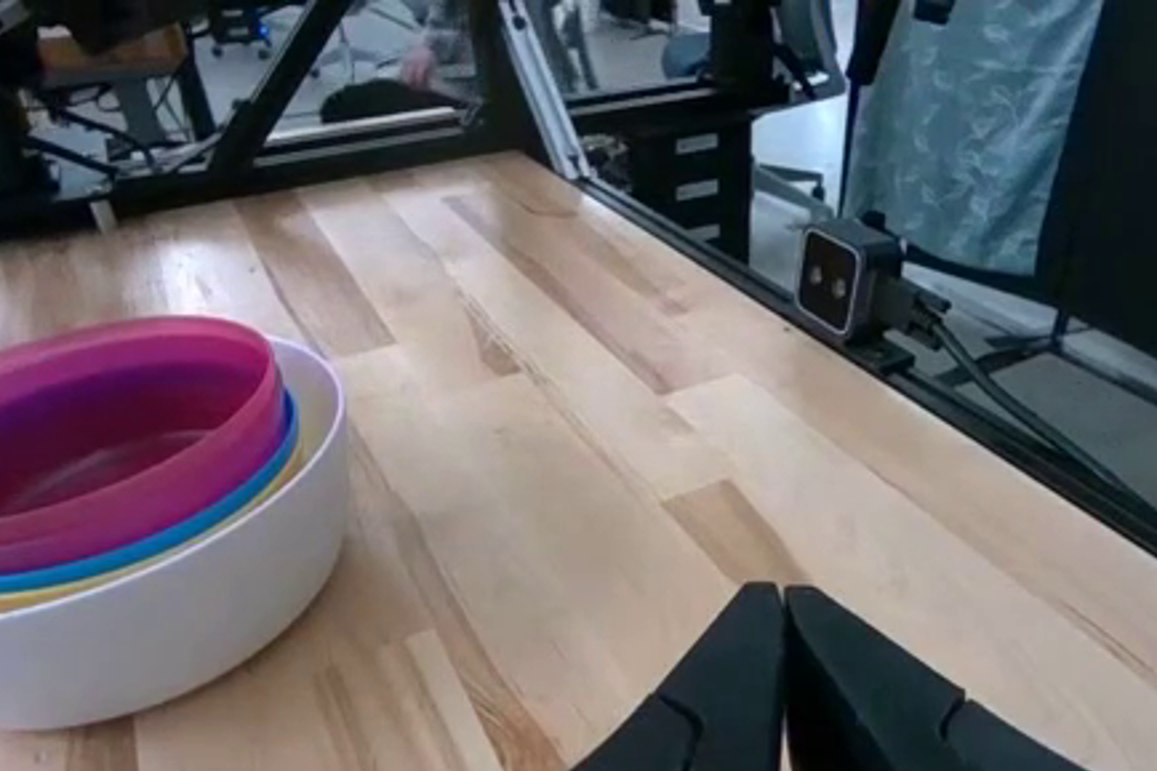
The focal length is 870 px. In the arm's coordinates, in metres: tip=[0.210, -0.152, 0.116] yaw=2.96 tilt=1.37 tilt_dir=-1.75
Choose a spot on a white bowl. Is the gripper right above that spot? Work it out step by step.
White bowl: pixel (70, 662)
Spot straight below the gripper: below the picture
Gap right in the picture ≈ -0.178 m
Gap up in the picture ≈ 0.085 m
Picture right, in the arm's axes = (cos(yaw), sin(yaw)) = (cos(2.96), sin(2.96)) = (-0.984, 0.181)
Picture up, in the arm's axes = (-sin(yaw), cos(yaw)) = (-0.181, -0.984)
Move = gap right · picture right + gap up · picture up = -0.178 · (-0.984, 0.181) + 0.085 · (-0.181, -0.984) = (0.160, -0.116) m
Target = tip + move = (0.210, -0.152) + (0.160, -0.116) = (0.370, -0.268) m
Distance to move = √(0.160² + (-0.116)²) = 0.198 m
Lined up (within 0.02 m)? 0.198 ≥ 0.02, so no
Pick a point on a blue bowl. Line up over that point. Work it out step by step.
Blue bowl: pixel (118, 558)
Spot straight below the gripper: below the picture
Gap right in the picture ≈ -0.167 m
Gap up in the picture ≈ 0.102 m
Picture right, in the arm's axes = (cos(yaw), sin(yaw)) = (cos(2.96), sin(2.96)) = (-0.984, 0.181)
Picture up, in the arm's axes = (-sin(yaw), cos(yaw)) = (-0.181, -0.984)
Move = gap right · picture right + gap up · picture up = -0.167 · (-0.984, 0.181) + 0.102 · (-0.181, -0.984) = (0.146, -0.131) m
Target = tip + move = (0.210, -0.152) + (0.146, -0.131) = (0.356, -0.283) m
Distance to move = √(0.146² + (-0.131)²) = 0.196 m
Lined up to begin with (within 0.02 m)? 0.196 ≥ 0.02, so no
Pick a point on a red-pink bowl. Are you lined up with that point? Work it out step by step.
Red-pink bowl: pixel (51, 452)
Spot straight below the gripper: below the picture
Gap right in the picture ≈ -0.243 m
Gap up in the picture ≈ 0.184 m
Picture right, in the arm's axes = (cos(yaw), sin(yaw)) = (cos(2.96), sin(2.96)) = (-0.984, 0.181)
Picture up, in the arm's axes = (-sin(yaw), cos(yaw)) = (-0.181, -0.984)
Move = gap right · picture right + gap up · picture up = -0.243 · (-0.984, 0.181) + 0.184 · (-0.181, -0.984) = (0.206, -0.225) m
Target = tip + move = (0.210, -0.152) + (0.206, -0.225) = (0.416, -0.377) m
Distance to move = √(0.206² + (-0.225)²) = 0.305 m
Lined up (within 0.02 m)? 0.305 ≥ 0.02, so no
